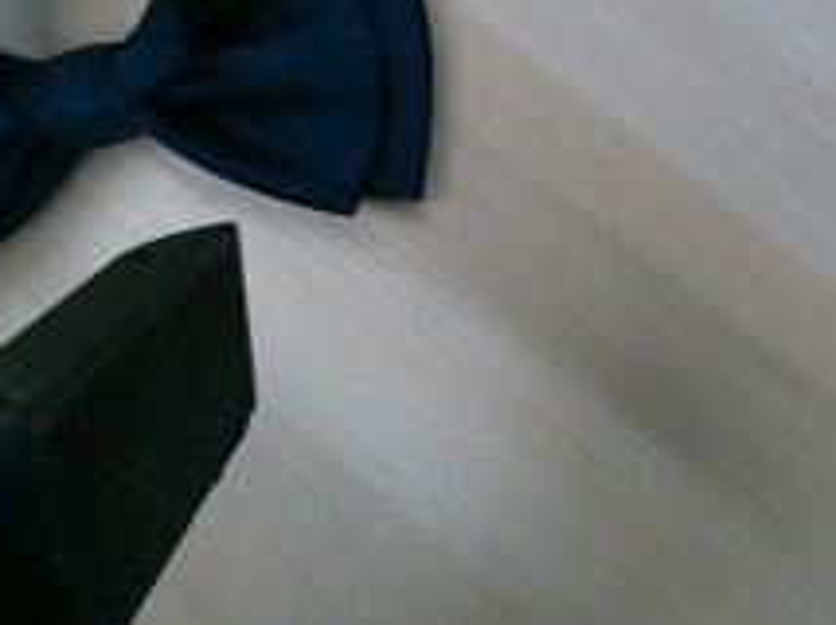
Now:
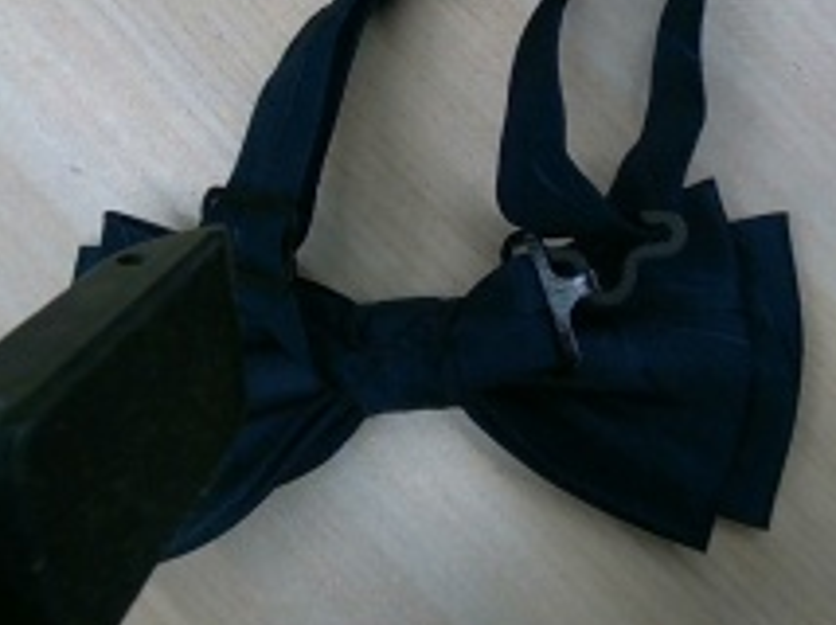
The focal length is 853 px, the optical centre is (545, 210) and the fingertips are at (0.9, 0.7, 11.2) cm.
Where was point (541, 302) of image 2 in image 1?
[179, 19]
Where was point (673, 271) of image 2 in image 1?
out of view
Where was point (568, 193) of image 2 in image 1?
out of view
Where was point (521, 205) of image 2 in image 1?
out of view
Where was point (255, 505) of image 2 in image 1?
out of view
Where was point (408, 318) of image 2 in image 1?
[77, 54]
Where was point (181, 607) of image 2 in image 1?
out of view
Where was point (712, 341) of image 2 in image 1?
[333, 35]
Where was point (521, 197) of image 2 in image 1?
out of view
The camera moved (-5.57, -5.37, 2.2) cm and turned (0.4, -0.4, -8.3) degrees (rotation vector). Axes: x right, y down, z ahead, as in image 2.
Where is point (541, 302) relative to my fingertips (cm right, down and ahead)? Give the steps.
Match in image 1: (179, 19)
Lens distortion: small
With the camera's turn undone = (179, 19) rotated by (-0.4, 0.4, 8.3) degrees = (217, -24)
Disparity in y = -24 - 302 = -326 px
Pixels from centre = -24 - 210 = -234 px
Depth = (focal length * move down - pixels from centre * move ahead) / disparity = (853 * (-5.37) - (-234) * 2.2) / (-326) = (-4580.61 - (-514.8)) / (-326) = -4065.81 / (-326) = 12.5 cm
Right of the camera = (x - centre x) * depth / focal length = (541 - 545) * 12.5 / 853 = -0.1 cm
Down from the camera = (y - centre y) * depth / focal length = (302 - 210) * 12.5 / 853 = 1.3 cm
Offset = (right, down, depth) - fingertips = (-0.1, 1.3, 12.5) - (0.9, 0.7, 11.2) = (-1.0, 0.6, 1.3) cm
Is that point where the fingertips would close? maybe
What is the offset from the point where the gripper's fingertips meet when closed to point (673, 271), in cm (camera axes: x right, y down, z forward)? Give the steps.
Match in image 1: out of view, so can't triangulate
Depth: about 12.8 cm
Right of the camera = (x - centre x) * depth / focal length = (673 - 545) * 12.8 / 853 = 1.9 cm
Down from the camera = (y - centre y) * depth / focal length = (271 - 210) * 12.8 / 853 = 0.9 cm
Offset = (right, down, depth) - fingertips = (1.9, 0.9, 12.8) - (0.9, 0.7, 11.2) = (1.0, 0.2, 1.6) cm
Is that point where the fingertips would close? maybe
